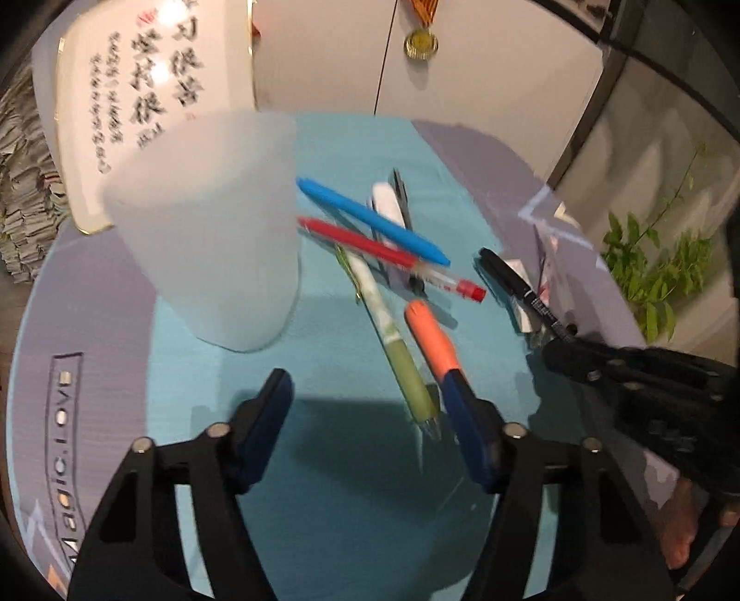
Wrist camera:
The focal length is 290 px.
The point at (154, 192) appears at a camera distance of 7.6 centimeters.
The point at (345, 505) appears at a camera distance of 10.1 centimeters.
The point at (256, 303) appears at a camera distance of 11.2 centimeters.
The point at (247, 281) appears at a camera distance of 9.9 centimeters.
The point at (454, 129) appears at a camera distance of 34.8 centimeters.
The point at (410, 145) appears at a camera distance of 28.2 centimeters.
